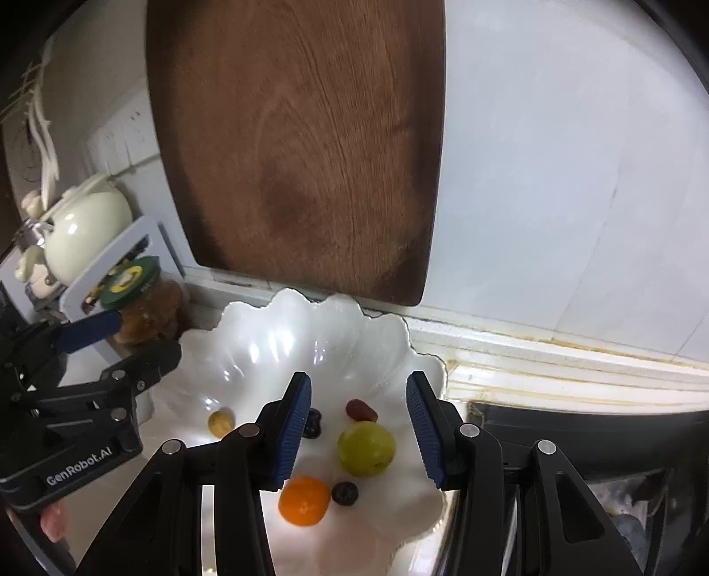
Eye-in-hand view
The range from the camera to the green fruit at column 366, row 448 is 0.187 metres.
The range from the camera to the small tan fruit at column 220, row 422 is 0.223 metres.
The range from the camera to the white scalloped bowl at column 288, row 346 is 0.292 metres.
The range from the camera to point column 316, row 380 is 0.281 metres.
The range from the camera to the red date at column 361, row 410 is 0.239 metres.
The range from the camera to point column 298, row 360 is 0.291 metres.
